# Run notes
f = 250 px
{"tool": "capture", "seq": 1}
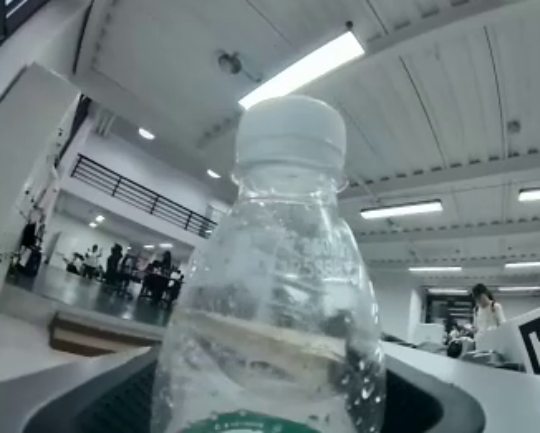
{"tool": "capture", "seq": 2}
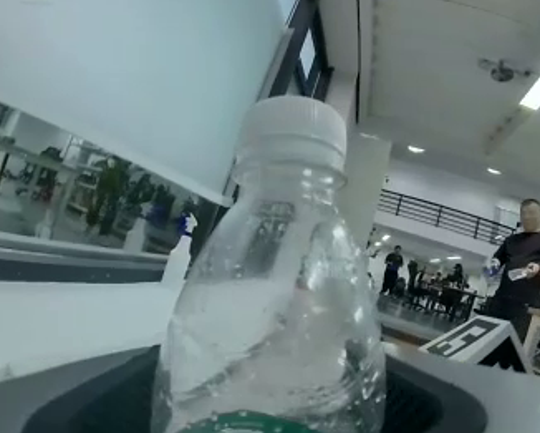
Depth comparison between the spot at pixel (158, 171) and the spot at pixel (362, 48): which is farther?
spot at pixel (362, 48)
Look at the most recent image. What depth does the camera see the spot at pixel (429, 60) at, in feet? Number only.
6.8
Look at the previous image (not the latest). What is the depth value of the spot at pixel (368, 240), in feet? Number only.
16.1
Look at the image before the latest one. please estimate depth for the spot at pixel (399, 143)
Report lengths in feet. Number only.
8.8
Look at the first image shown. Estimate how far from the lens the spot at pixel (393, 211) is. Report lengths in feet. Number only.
11.8
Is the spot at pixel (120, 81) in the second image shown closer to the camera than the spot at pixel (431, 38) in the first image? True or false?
true
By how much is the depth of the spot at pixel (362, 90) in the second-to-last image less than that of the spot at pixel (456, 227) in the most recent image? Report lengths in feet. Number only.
15.6
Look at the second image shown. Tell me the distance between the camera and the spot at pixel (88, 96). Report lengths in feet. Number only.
1.8
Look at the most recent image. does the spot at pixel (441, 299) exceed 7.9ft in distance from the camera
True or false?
true
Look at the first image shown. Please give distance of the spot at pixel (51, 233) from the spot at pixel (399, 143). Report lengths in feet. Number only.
26.9
